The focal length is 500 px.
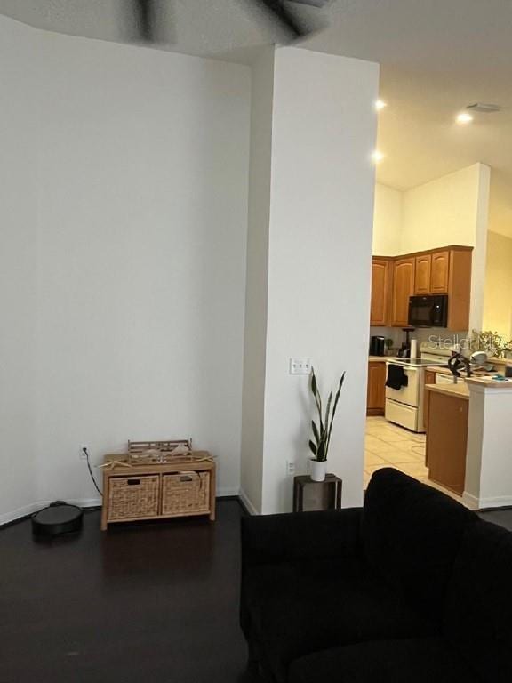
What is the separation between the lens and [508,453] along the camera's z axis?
383 cm

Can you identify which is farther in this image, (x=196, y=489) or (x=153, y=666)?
(x=196, y=489)

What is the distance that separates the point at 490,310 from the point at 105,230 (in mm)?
6754

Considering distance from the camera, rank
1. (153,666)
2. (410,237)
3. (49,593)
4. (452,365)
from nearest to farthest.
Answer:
1. (153,666)
2. (49,593)
3. (452,365)
4. (410,237)

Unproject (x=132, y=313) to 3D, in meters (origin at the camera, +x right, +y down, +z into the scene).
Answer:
(-0.91, -0.21, 3.67)

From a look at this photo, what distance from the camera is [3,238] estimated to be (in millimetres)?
3252

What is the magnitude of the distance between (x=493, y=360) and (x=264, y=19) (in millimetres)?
4740

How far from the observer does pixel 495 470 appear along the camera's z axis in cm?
382

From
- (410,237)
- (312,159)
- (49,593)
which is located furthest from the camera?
(410,237)

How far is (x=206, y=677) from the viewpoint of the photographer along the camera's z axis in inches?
78.1

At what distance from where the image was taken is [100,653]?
2105mm

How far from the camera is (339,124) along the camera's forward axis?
3.38 meters

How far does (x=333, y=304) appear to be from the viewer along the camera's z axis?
344 centimetres

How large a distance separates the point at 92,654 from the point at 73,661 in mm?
74

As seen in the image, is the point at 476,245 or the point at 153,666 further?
the point at 476,245

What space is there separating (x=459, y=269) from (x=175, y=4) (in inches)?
176

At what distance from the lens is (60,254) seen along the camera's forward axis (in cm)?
351

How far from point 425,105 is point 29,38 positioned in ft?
10.5

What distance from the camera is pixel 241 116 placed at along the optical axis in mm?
3781

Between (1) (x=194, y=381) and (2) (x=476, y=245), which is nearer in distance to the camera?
(1) (x=194, y=381)

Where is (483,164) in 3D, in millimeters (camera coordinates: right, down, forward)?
(2688, -2088, 5926)

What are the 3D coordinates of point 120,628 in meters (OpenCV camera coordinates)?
(-0.62, 1.31, 2.28)

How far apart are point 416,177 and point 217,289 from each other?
4.42m
